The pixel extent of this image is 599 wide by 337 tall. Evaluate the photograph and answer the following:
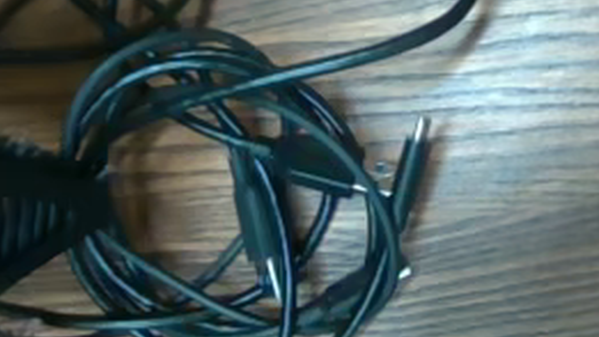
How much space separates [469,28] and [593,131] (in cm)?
5.4

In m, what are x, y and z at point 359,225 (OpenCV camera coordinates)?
(0.022, 0.020, 0.262)

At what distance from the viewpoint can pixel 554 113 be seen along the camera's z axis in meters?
0.240

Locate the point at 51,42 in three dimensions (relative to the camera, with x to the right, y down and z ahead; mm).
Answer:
(-94, -49, 295)

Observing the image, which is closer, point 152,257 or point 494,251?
point 494,251

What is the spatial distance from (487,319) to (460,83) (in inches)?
3.15

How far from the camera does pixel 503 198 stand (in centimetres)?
24.6

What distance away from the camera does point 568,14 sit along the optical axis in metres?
0.237

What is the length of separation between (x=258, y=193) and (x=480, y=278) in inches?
3.17

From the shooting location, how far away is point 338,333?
0.260 m

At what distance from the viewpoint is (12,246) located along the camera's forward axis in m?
0.222

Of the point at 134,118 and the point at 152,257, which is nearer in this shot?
the point at 134,118

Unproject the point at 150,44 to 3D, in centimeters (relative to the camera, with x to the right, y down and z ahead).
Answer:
(-4.9, -4.2, 25.4)

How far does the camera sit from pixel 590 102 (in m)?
0.236

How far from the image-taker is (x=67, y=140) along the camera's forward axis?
10.00 inches

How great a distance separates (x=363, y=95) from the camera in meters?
0.259

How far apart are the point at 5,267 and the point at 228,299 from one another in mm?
81

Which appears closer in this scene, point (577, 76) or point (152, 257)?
point (577, 76)

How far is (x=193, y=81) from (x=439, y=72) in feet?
0.270

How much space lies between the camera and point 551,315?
243mm

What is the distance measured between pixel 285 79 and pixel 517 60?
0.256ft
